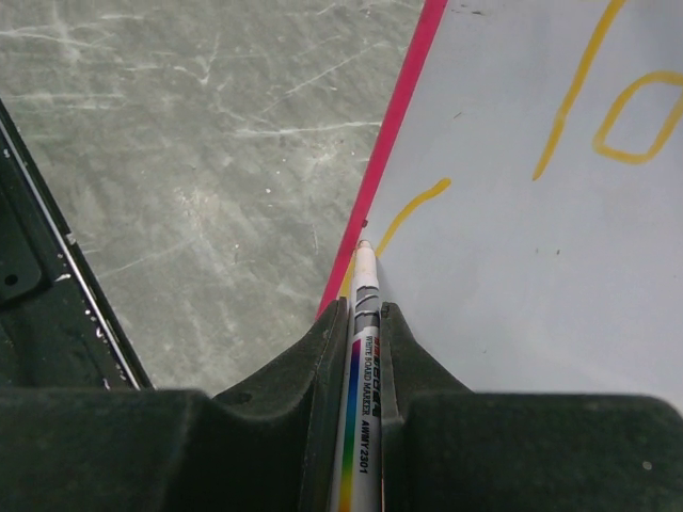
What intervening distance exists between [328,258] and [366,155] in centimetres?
8.5

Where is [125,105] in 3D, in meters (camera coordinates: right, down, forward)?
(-0.143, -0.101, 0.321)

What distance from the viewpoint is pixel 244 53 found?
0.348 meters

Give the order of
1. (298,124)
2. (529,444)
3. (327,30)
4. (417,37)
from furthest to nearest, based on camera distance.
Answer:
(327,30) → (298,124) → (417,37) → (529,444)

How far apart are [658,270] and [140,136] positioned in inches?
12.17

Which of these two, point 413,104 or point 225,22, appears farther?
point 225,22

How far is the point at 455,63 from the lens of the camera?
0.464 feet

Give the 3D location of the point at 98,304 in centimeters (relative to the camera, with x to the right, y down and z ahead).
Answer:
(-14.1, 2.8, 28.3)

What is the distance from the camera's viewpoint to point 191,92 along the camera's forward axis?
1.087 feet

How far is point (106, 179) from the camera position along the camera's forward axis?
30.4 centimetres

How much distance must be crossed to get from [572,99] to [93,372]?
27.4 centimetres

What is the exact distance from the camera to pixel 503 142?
6.11 inches

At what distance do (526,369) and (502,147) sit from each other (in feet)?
0.405

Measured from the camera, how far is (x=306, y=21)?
0.366 metres

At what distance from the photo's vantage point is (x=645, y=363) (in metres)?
0.217

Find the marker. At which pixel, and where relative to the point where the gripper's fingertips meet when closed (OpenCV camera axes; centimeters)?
[366,271], offset (0.1, -1.3, 1.4)

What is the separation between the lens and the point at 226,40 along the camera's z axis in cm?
34.9

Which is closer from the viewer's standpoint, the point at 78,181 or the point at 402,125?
the point at 402,125
